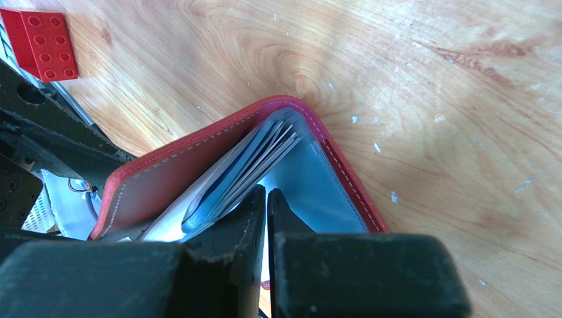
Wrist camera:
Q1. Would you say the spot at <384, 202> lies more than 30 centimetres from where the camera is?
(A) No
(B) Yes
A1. A

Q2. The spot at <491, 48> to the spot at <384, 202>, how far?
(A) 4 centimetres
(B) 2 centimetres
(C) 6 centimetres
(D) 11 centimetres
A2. C

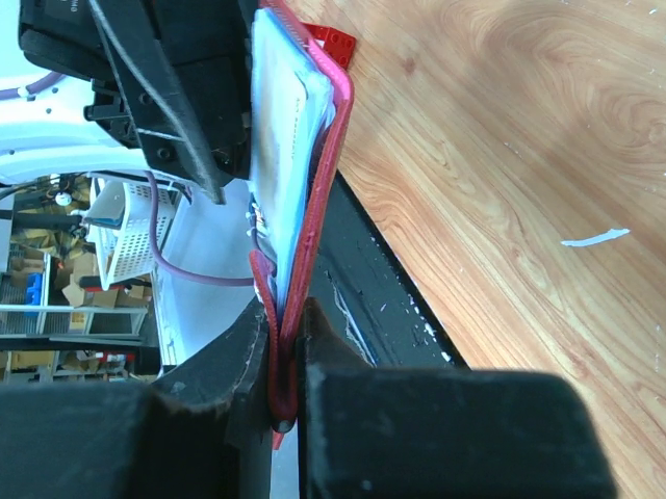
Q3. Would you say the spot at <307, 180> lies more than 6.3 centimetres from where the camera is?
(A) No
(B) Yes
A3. B

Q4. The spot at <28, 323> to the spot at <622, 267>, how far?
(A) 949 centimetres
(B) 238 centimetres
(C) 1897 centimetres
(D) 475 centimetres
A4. D

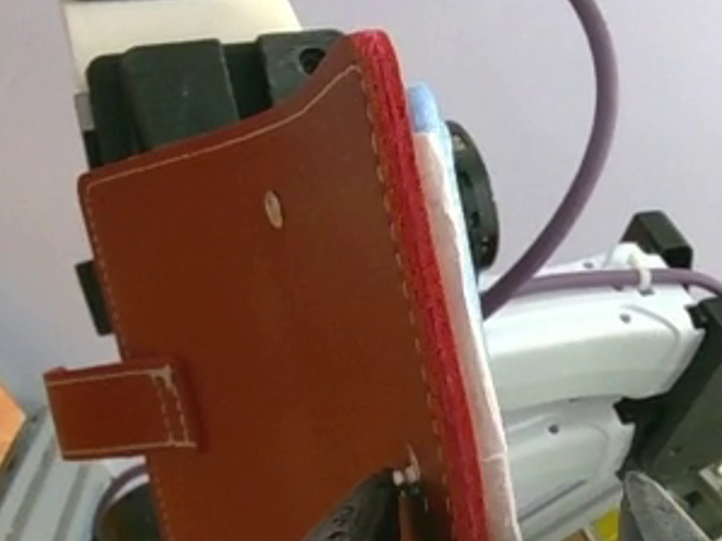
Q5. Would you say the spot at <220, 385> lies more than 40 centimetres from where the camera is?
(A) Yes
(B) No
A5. B

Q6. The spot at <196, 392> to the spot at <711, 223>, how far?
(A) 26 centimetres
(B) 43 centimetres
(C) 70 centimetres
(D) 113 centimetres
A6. C

